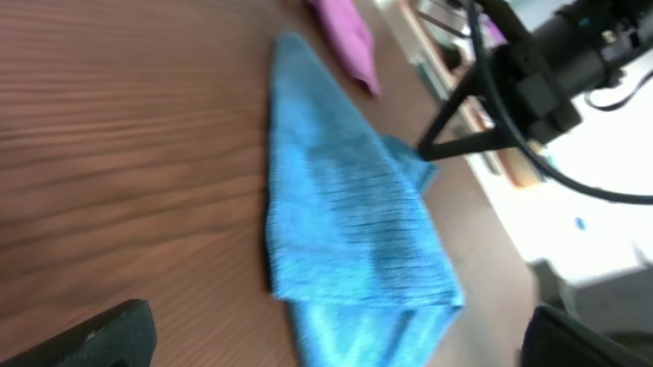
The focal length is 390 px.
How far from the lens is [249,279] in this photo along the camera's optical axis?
256 millimetres

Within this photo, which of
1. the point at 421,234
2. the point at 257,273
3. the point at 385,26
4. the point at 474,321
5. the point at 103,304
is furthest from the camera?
the point at 385,26

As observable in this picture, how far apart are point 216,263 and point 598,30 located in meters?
0.280

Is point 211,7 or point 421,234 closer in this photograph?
point 421,234

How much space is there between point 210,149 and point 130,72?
72 mm

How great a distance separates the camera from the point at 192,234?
0.239 meters

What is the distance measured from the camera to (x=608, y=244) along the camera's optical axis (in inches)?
127.55

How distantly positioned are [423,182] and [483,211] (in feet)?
1.784

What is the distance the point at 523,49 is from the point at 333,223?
183 millimetres

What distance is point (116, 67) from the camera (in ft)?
0.833

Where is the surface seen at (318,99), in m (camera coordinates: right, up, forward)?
(-0.007, 0.082, 0.378)

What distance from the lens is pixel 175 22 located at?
32.2cm

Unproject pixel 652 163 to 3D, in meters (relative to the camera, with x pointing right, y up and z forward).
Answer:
(2.354, 0.142, 2.710)

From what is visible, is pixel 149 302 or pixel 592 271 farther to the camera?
pixel 592 271

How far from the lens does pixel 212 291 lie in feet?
0.760

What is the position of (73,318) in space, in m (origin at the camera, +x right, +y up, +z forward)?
(-0.112, -0.060, 0.172)

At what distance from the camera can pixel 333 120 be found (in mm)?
360

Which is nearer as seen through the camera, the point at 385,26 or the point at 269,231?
the point at 269,231

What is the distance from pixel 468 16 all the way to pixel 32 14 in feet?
0.868

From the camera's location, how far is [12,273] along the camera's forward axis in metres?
0.164

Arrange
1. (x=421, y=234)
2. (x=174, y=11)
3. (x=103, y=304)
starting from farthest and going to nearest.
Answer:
(x=174, y=11), (x=421, y=234), (x=103, y=304)

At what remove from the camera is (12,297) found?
16.0 cm
